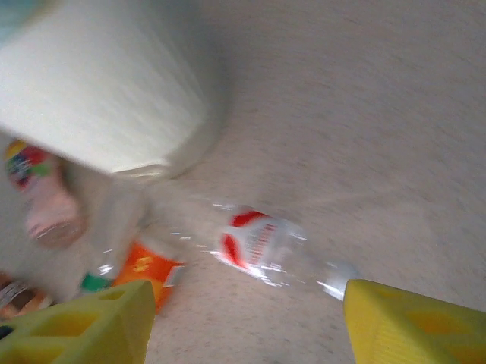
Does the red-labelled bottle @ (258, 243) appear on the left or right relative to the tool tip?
Right
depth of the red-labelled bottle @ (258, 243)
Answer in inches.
10.4 in
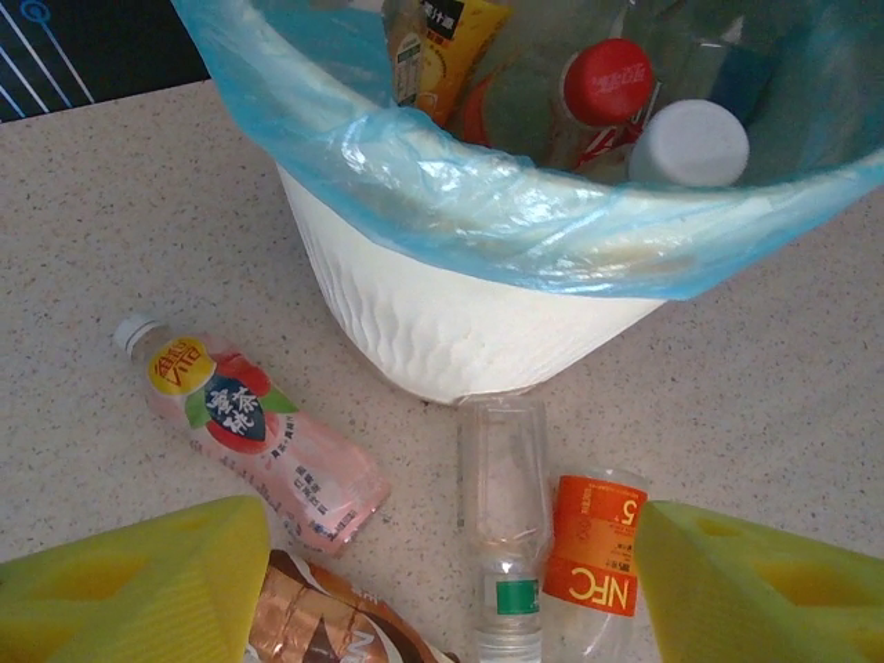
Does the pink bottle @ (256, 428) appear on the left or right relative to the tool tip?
Left
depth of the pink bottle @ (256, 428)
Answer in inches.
12.9 in
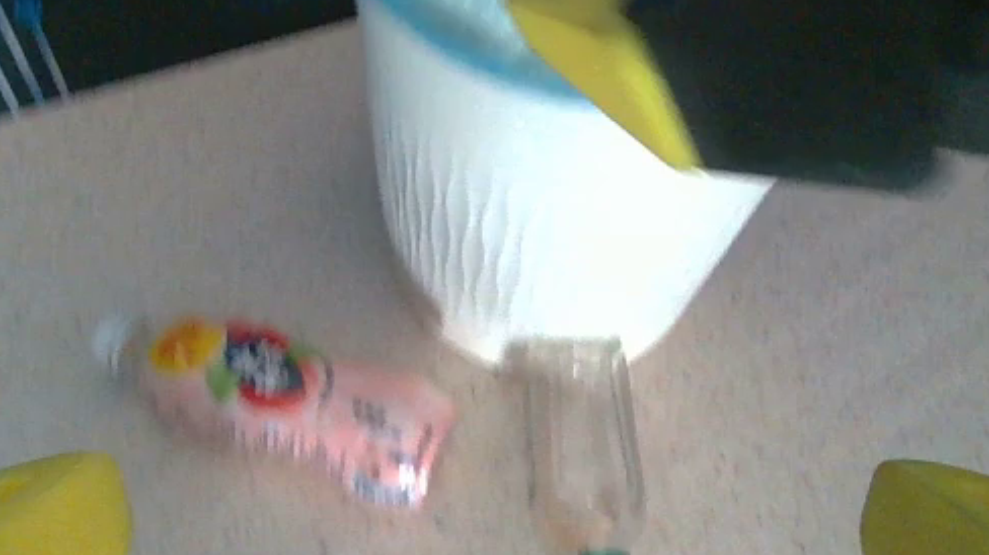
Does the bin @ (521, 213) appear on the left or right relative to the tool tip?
Right
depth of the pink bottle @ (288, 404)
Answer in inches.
16.4 in
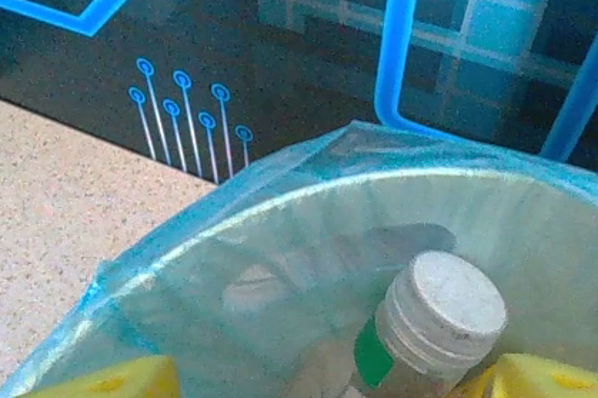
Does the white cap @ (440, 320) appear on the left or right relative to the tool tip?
Right
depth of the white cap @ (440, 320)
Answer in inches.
7.4 in
